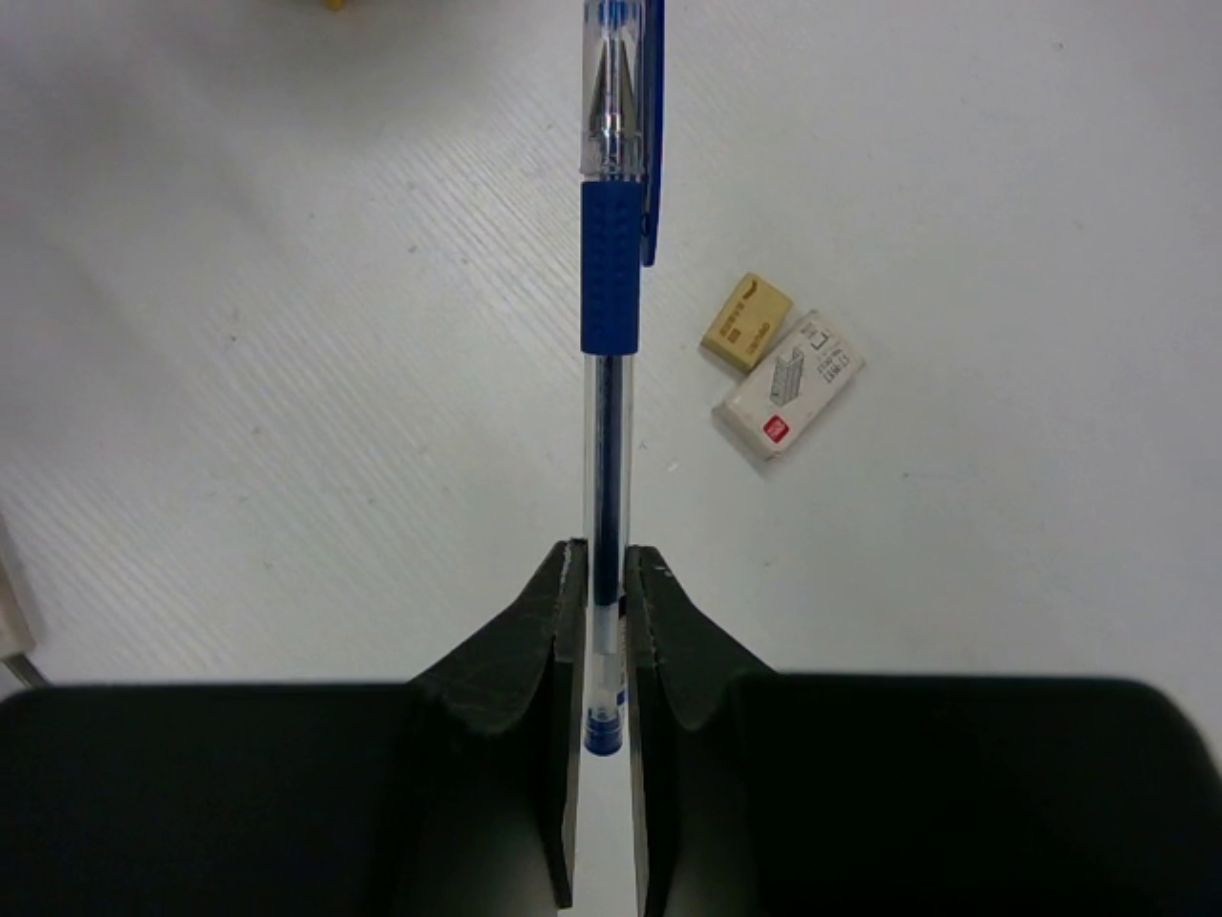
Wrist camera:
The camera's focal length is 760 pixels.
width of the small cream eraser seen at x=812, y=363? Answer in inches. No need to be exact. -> 1 in
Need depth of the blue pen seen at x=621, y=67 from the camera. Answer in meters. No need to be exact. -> 0.12 m
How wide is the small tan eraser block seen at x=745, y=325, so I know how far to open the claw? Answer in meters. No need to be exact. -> 0.02 m
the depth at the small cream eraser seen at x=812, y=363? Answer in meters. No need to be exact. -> 0.29 m
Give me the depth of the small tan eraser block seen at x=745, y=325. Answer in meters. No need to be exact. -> 0.29 m
